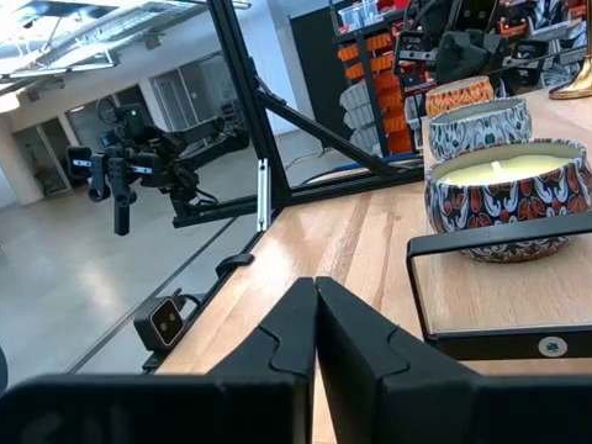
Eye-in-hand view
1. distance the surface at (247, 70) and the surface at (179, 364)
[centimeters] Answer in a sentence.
As the crow flies, the surface at (247, 70) to the surface at (179, 364) is 54.6 cm.
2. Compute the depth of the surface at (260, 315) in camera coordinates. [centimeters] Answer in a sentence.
Along the camera's viewing axis, the surface at (260, 315) is 47.3 cm out.
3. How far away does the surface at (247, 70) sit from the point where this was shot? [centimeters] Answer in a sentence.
The distance from the camera to the surface at (247, 70) is 74.6 cm.
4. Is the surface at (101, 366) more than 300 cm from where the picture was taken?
no
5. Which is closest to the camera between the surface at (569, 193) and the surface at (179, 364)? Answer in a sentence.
Of the surface at (569, 193) and the surface at (179, 364), the one in front from the camera's view is the surface at (569, 193).
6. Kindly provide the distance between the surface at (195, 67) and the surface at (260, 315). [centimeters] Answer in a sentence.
The surface at (195, 67) and the surface at (260, 315) sit about 569.4 cm from each other.
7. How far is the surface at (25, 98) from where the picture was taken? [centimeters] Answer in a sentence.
The distance from the camera to the surface at (25, 98) is 542.2 cm.
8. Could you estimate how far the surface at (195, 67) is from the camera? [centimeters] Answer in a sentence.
Along the camera's viewing axis, the surface at (195, 67) is 550.5 cm out.
